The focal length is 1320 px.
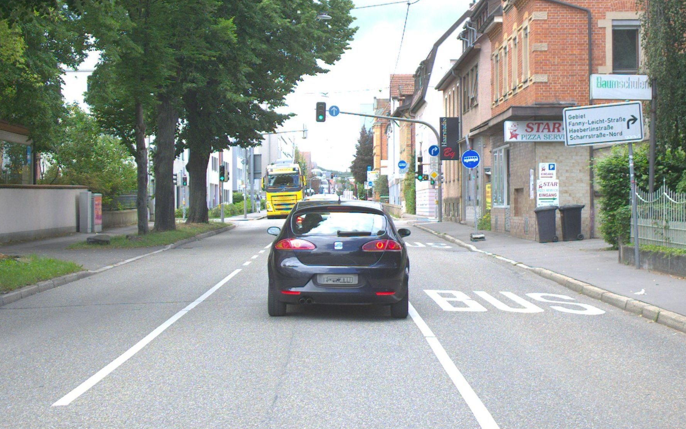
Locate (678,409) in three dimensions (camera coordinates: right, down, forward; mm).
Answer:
(2432, 1406, 9573)

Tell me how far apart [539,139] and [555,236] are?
373 cm

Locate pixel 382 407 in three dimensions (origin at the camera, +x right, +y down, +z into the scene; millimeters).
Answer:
(280, 1375, 9458)

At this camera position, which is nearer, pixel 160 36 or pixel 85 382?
pixel 85 382

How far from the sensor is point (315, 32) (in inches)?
2171

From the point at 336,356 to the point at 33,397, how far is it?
3168 millimetres

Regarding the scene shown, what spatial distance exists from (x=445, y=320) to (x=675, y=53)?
50.5ft

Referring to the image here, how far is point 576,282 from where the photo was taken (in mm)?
23072

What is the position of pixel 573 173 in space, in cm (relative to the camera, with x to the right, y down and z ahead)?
(688, -122, 3939)

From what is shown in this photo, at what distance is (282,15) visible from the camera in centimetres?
5527

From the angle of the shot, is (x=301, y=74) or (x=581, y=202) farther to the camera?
(x=301, y=74)

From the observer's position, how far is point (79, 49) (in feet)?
119

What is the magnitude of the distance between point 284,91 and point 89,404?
172 ft

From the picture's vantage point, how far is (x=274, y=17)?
55.0 metres

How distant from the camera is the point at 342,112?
6918 centimetres

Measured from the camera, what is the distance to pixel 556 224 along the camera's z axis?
126 feet

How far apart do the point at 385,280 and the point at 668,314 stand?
379 cm

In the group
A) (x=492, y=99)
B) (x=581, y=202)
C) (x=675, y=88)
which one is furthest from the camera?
(x=492, y=99)

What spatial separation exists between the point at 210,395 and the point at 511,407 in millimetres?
2298

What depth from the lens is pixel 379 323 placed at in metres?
15.5

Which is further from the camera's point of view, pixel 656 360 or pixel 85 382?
pixel 656 360

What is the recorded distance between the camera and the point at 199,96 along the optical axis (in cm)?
5753

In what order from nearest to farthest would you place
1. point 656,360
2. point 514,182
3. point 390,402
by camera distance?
point 390,402 < point 656,360 < point 514,182
